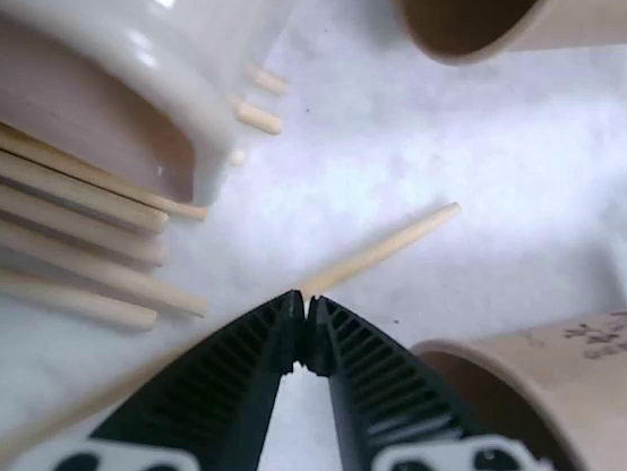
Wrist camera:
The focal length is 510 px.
Depth of the spot at (392, 79) from the viewer? Measure in centimeters.
Its depth is about 15.5 cm.
State how much farther from the camera the spot at (564, 157) is than the spot at (110, 271). Measure in centimeters.
The spot at (564, 157) is farther by 4.2 cm.
Of the spot at (463, 27) and the spot at (595, 160), which lies nearer to the camera?
The spot at (463, 27) is closest.
Could you estimate how far the spot at (401, 116) is from the camera? Measure in centimeters.
I'd estimate 15.6 cm.
Given 7 cm, is the spot at (22, 349) nearer the camera than that? Yes or no?
No
The spot at (22, 349) and the spot at (110, 271): distance? Measure in centimeters.
Best guess: 2.9 cm.
